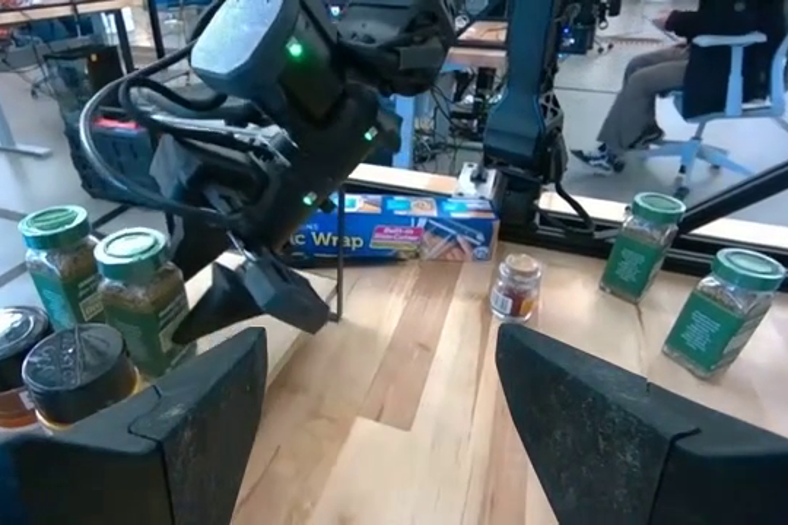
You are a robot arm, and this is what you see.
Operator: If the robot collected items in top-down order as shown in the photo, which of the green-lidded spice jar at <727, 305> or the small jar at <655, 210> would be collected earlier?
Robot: the small jar
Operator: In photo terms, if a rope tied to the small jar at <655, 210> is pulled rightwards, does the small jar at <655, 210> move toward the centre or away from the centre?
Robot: away from the centre
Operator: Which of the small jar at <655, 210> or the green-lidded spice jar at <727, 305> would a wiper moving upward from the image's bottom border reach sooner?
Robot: the green-lidded spice jar
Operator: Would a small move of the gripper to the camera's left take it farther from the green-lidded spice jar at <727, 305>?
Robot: yes
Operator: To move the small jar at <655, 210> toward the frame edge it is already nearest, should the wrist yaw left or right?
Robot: left
